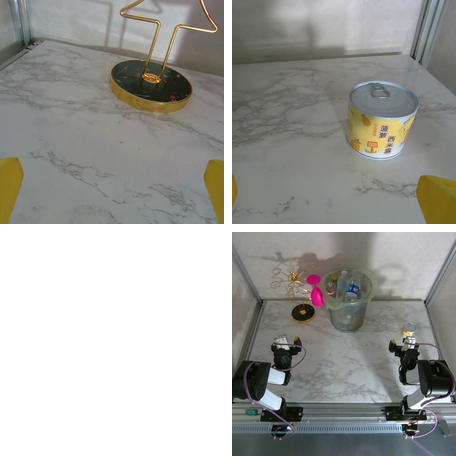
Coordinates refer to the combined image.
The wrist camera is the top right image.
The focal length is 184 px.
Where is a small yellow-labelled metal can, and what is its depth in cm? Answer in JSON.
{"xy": [383, 120], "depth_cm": 17.7}
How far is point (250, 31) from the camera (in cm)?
42.5
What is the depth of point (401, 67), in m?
0.402
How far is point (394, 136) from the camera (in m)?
0.190
